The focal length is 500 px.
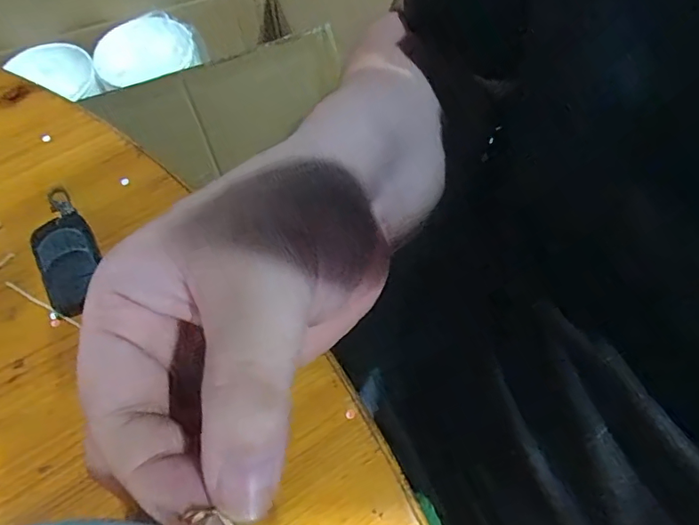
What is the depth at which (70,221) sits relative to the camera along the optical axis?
1.031ft

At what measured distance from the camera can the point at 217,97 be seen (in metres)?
0.517

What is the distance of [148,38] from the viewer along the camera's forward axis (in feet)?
2.717

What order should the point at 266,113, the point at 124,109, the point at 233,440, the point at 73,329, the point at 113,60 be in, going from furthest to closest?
1. the point at 113,60
2. the point at 266,113
3. the point at 124,109
4. the point at 73,329
5. the point at 233,440

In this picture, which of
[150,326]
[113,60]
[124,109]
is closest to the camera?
[150,326]

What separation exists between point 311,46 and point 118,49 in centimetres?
45.6

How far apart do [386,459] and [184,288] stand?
15.9 cm

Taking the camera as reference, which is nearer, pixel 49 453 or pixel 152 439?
pixel 152 439

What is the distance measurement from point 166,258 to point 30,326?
204 mm

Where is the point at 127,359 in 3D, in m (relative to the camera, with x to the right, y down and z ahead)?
(-0.065, 0.029, 0.146)

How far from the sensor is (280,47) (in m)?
0.501

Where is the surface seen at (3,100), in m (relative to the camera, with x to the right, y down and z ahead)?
(-0.258, -0.121, 0.366)

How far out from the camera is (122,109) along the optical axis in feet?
1.630

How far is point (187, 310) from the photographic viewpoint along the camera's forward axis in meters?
0.148

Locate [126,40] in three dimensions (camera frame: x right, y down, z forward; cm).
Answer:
(-36.4, -36.2, 81.2)

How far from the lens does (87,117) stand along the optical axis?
1.182 feet

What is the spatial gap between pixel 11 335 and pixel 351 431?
0.208 m

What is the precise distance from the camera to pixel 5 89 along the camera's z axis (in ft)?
1.201

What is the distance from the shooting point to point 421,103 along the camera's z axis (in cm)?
26.9

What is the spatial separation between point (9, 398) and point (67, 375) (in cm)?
3.2

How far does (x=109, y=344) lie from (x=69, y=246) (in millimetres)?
183

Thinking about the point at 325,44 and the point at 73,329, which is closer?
the point at 73,329

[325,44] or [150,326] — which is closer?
[150,326]
